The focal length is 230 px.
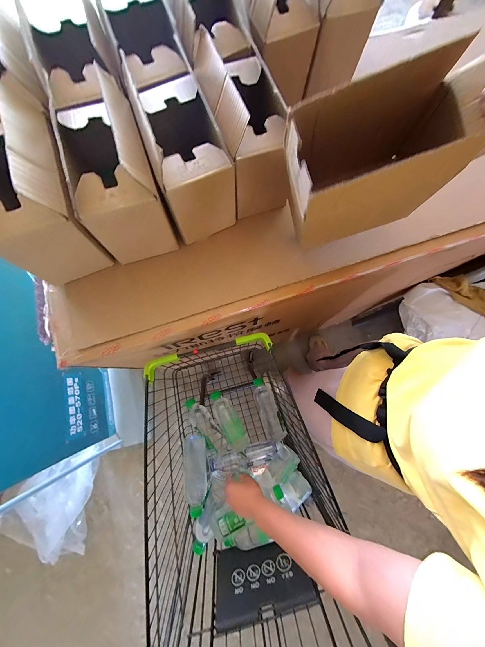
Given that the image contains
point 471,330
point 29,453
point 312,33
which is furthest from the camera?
point 471,330

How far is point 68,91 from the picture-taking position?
1.383 feet

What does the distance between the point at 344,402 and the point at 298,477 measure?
401 millimetres

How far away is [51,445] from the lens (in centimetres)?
74.9

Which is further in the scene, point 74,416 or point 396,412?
point 74,416

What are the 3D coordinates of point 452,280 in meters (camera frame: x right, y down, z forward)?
(0.749, -0.154, 0.806)

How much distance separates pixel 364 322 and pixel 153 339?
113.7 cm

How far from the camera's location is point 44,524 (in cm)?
97.9

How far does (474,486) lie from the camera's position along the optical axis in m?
0.164

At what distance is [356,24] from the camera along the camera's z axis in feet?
1.716

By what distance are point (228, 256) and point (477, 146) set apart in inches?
18.56

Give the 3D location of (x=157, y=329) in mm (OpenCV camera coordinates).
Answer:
(-185, 13, 496)

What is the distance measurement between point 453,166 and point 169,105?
0.476 meters

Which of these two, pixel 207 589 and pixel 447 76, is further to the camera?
pixel 207 589

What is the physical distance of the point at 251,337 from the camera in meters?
0.535

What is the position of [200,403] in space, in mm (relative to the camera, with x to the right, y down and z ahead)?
(-142, 267, 760)

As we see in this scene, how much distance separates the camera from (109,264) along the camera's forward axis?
0.507 m

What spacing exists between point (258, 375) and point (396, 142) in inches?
26.92

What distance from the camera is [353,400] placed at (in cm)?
40.6

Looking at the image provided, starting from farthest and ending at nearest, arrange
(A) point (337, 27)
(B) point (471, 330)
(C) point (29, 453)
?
1. (B) point (471, 330)
2. (C) point (29, 453)
3. (A) point (337, 27)

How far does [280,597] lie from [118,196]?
0.868m

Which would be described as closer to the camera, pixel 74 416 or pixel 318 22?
pixel 318 22

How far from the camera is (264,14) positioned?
0.426 meters
